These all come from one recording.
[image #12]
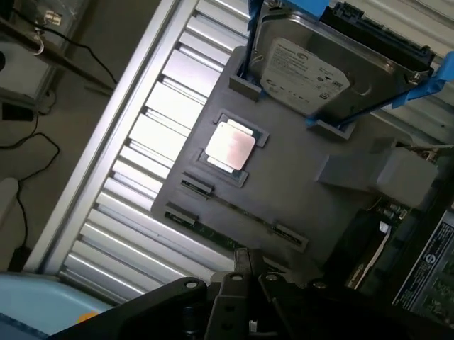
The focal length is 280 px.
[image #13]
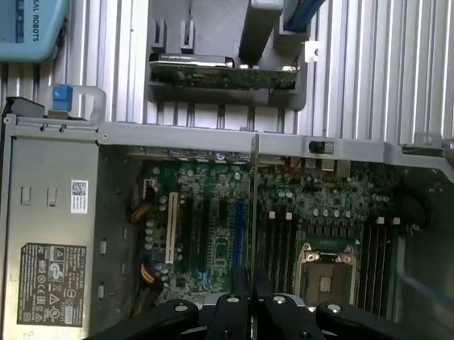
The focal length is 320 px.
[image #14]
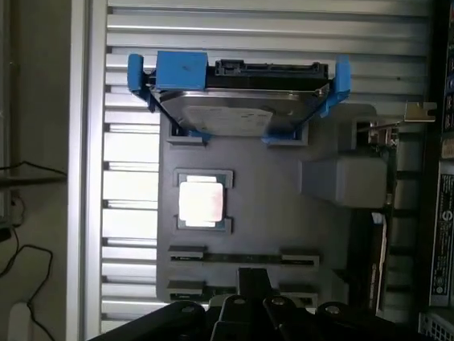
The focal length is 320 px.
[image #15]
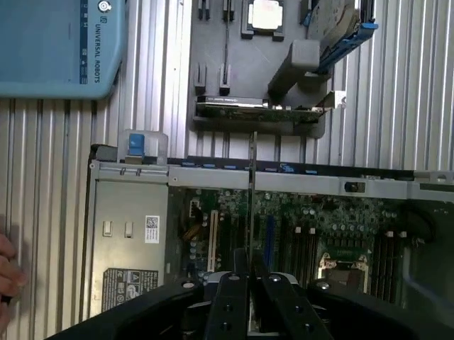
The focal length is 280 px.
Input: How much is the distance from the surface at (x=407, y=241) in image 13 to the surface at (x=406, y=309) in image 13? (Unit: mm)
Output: 84 millimeters
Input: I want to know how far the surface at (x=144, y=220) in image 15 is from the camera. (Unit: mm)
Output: 255 millimeters
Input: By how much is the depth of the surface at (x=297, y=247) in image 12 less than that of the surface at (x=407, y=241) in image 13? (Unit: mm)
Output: 112 millimeters
